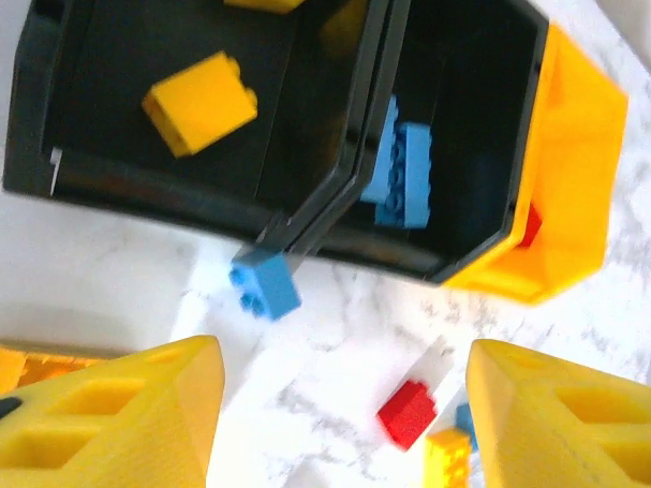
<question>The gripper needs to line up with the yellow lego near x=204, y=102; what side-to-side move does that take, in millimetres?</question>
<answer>left 66</answer>
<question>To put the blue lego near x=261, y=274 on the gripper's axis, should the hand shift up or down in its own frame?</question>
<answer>down</answer>
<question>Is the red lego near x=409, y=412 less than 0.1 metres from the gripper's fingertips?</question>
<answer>nope</answer>
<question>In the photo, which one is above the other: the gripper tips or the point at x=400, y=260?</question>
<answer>the point at x=400, y=260</answer>
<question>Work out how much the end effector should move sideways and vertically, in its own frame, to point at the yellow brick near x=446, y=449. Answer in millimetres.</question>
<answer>right 77 and down 232</answer>
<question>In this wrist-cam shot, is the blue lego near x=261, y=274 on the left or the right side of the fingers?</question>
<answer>left</answer>
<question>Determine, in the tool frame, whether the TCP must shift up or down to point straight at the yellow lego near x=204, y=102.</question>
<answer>up</answer>
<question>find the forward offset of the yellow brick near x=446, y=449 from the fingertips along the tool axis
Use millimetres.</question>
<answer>128</answer>
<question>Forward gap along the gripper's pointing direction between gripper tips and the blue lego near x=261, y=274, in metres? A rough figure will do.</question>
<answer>0.11</answer>
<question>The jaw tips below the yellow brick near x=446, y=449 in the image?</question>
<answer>nope</answer>
